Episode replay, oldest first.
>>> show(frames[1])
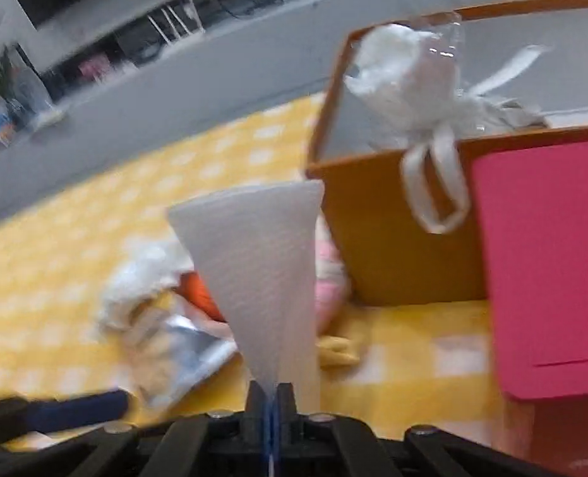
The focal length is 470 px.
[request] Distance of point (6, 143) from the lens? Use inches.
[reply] 78.9 in
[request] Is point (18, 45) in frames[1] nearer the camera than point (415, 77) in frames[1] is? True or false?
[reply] false
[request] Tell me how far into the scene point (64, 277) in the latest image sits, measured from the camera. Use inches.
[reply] 20.1 in
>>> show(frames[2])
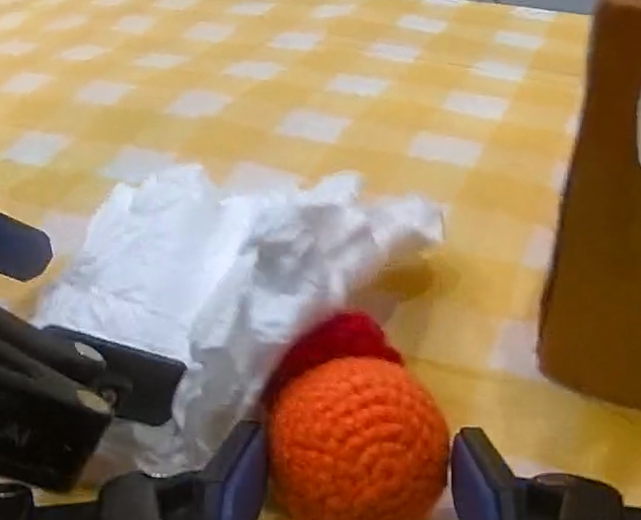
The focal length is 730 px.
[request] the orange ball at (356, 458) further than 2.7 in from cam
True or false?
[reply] true
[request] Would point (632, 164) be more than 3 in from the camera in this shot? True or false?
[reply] true
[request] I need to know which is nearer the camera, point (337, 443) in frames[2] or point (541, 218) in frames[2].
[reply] point (337, 443) in frames[2]
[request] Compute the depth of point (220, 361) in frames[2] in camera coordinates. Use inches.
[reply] 6.9 in
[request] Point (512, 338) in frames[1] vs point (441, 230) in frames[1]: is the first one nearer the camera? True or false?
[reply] true
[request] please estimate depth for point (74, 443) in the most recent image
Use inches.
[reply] 4.9 in
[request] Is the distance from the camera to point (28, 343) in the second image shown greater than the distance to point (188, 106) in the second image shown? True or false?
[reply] false
